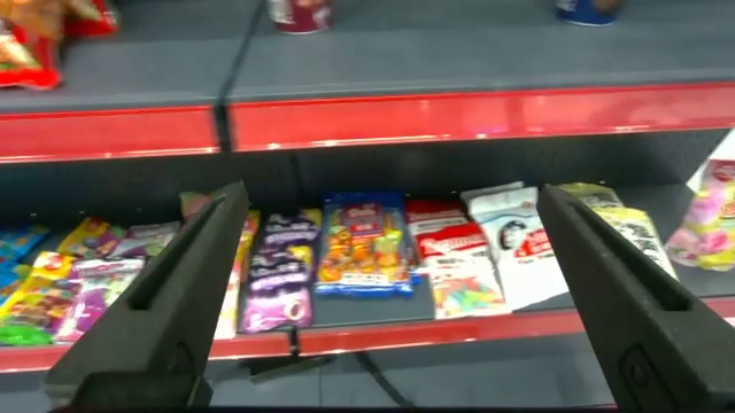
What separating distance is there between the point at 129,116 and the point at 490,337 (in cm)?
58.8

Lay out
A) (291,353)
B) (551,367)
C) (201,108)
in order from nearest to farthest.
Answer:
(201,108)
(291,353)
(551,367)

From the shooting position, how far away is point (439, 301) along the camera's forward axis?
2.037ft

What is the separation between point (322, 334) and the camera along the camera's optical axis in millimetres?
593

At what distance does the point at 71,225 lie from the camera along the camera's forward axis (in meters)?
0.762

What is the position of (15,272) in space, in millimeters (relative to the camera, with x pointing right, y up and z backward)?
(-652, -105, -686)

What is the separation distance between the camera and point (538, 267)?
0.643 m

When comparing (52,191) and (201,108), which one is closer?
(201,108)

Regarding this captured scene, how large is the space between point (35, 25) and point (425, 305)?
0.595 metres

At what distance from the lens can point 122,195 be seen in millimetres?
743

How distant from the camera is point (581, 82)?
31.8cm

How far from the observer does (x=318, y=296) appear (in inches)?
24.70

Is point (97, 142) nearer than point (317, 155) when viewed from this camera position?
Yes

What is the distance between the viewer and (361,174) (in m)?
0.738

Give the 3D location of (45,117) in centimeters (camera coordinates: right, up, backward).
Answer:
(-26.7, 8.1, -30.5)

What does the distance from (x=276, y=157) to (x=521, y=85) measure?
49.0 centimetres

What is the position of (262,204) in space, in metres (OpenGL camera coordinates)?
(-0.218, 0.021, -0.770)

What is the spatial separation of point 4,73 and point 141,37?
0.137m

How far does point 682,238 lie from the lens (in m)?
0.665

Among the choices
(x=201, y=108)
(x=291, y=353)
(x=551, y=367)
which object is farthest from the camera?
(x=551, y=367)

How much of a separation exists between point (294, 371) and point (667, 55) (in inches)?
35.67

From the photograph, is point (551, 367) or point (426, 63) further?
point (551, 367)

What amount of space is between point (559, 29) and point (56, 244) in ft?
3.027
